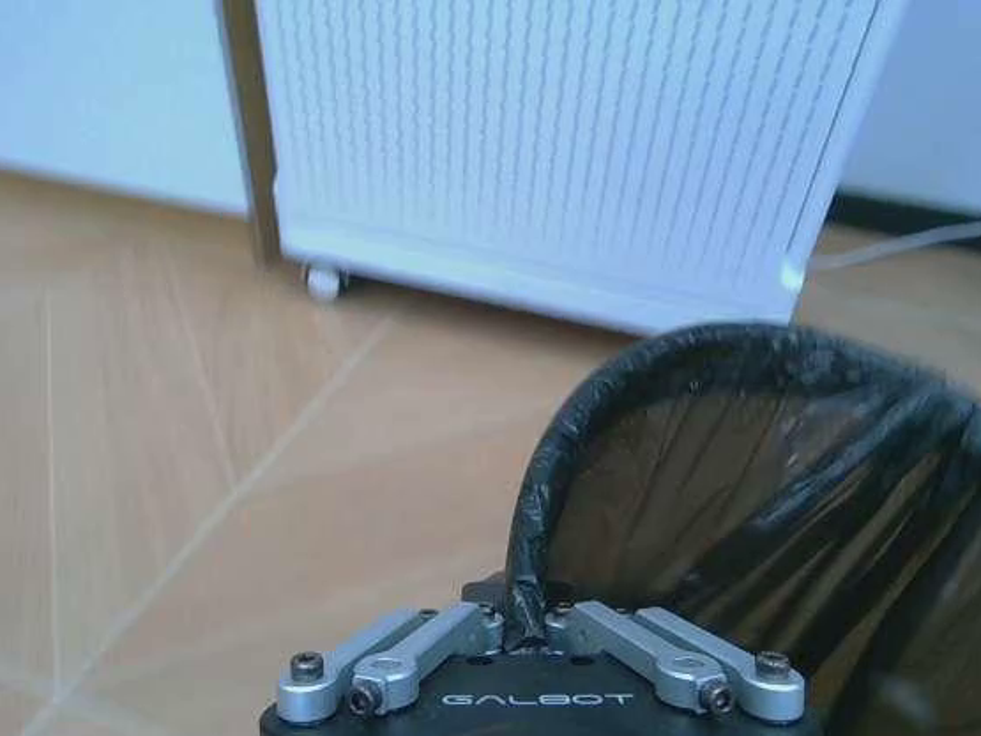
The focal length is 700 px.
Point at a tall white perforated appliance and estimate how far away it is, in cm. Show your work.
Pixel: (621, 163)
Edge pixels: (278, 165), (840, 165)
Span in pixels = 840 - 278 = 562 px
Actual span ≈ 54.4 cm
Depth = focal length * actual span / span in pixels = 700 * 54.4 / 562 = 67.8 cm
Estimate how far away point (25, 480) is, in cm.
59.5
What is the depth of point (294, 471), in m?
0.622
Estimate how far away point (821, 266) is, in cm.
98.2
